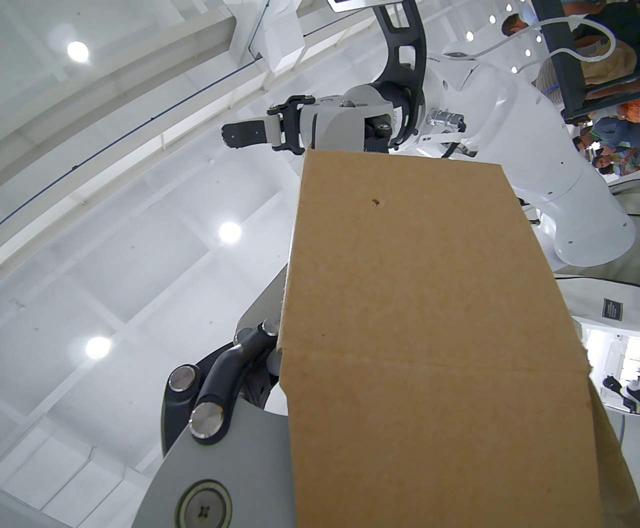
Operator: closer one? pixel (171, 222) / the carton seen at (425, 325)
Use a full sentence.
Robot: The nearer to the camera, of pixel (171, 222) and the carton seen at (425, 325), is the carton seen at (425, 325).
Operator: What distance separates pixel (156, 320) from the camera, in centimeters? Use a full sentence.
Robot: In camera coordinates, pixel (156, 320) has a depth of 337.9 centimeters.
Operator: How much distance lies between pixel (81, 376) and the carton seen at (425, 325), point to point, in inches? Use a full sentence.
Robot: distance from pixel (81, 376) to the carton seen at (425, 325) is roughly 182.6 inches
